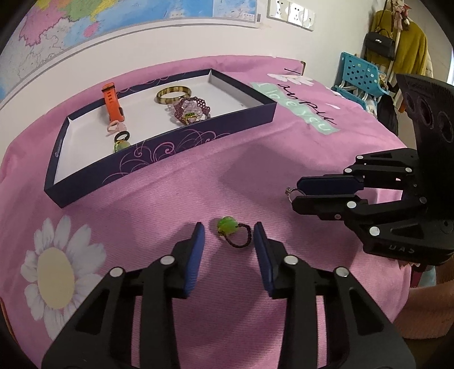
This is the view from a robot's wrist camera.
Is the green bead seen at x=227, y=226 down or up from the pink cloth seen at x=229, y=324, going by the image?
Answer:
Up.
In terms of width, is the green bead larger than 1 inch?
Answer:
No.
